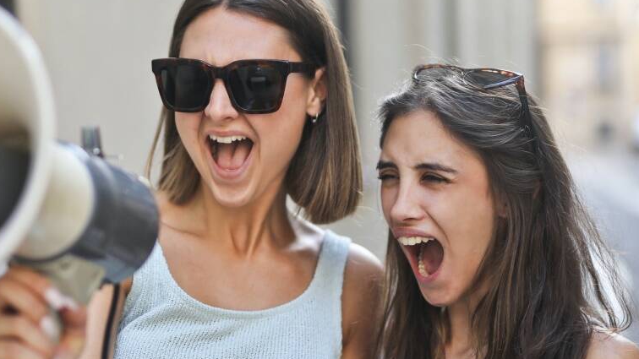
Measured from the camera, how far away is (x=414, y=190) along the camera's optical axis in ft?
8.19

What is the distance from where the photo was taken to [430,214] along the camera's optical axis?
249 centimetres

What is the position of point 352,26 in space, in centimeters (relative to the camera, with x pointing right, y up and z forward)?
(29, 138, 979)

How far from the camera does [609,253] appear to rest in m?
2.77

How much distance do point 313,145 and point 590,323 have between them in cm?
79

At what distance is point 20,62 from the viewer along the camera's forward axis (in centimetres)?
126

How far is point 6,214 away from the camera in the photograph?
1324 millimetres

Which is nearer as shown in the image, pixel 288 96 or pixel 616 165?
pixel 288 96

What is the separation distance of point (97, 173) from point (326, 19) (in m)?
1.25

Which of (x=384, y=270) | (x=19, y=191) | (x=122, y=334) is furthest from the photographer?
(x=384, y=270)

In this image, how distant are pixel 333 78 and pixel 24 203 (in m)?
1.52

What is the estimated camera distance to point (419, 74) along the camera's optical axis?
8.96 feet

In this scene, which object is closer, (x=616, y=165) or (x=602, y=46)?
(x=616, y=165)

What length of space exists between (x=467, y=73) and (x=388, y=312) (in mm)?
619

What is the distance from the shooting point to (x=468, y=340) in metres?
2.62

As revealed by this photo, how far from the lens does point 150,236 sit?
1621 mm

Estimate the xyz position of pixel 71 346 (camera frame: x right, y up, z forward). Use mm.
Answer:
(-337, -228, 1454)

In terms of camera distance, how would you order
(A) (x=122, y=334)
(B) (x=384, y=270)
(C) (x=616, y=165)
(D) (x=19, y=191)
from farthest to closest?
(C) (x=616, y=165)
(B) (x=384, y=270)
(A) (x=122, y=334)
(D) (x=19, y=191)

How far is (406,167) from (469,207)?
0.56 feet

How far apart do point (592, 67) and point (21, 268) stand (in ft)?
187

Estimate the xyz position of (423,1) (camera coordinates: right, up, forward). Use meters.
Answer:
(1.09, 1.87, 11.44)

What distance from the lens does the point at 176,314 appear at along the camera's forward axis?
232 centimetres

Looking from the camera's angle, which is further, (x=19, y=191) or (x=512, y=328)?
(x=512, y=328)
